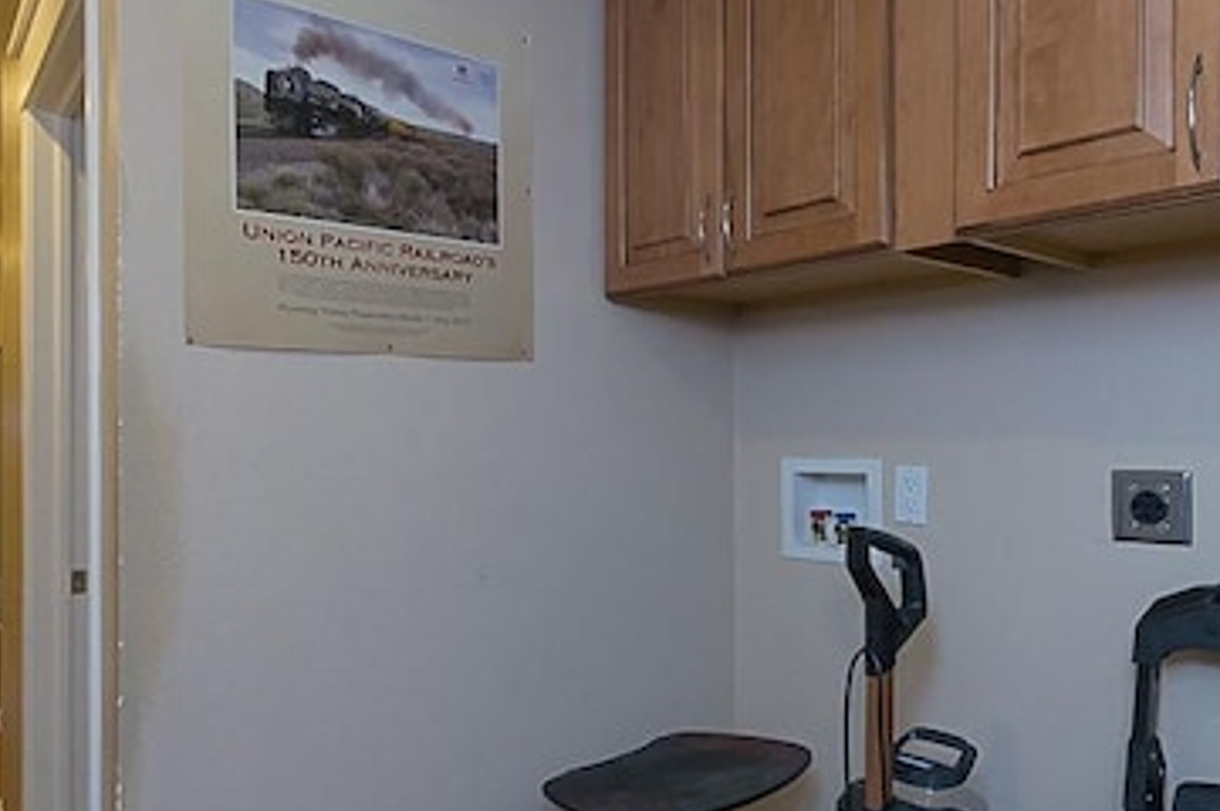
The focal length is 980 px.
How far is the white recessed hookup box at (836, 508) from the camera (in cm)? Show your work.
Endpoints: (781, 507), (882, 507)
Physical size ≈ 21.4 cm
Size in the image = 882 - 781 = 101 px
Distance = focal length × physical size / size in the image = 980 × 21.4 / 101 = 207.6 cm
